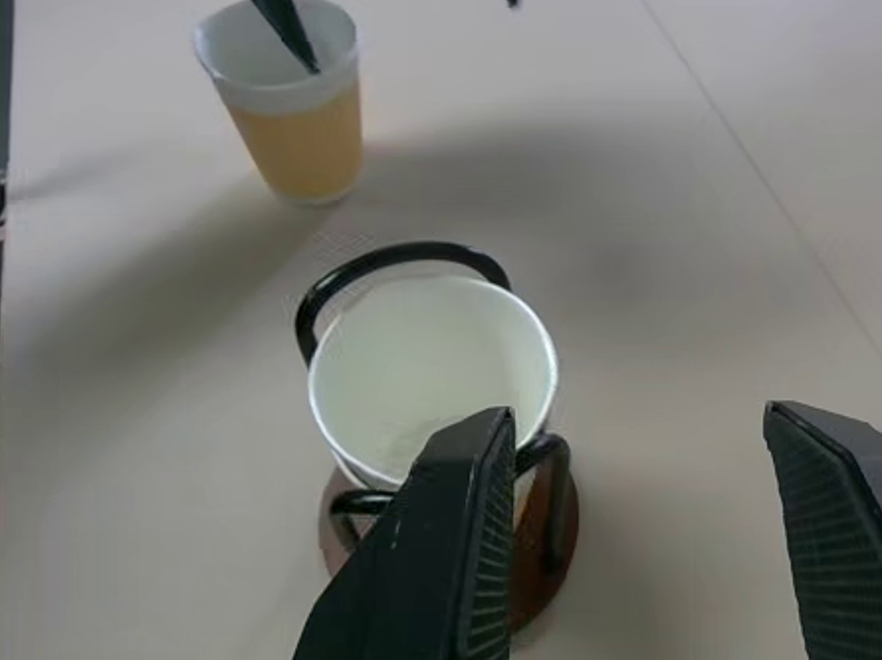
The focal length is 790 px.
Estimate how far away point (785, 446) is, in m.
0.095
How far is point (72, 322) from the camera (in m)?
0.362
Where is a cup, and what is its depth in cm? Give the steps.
Position in the image: (296, 117)
Edge pixels: (226, 105), (359, 97)
Size in pixels = √((359 − 226)² + (105 − 97)²) = 133 px
Real size ≈ 6.1 cm
Distance from the camera = focal length × real size ÷ size in pixels = 790 × 6.1 ÷ 133 = 36.2 cm
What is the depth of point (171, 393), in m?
0.343
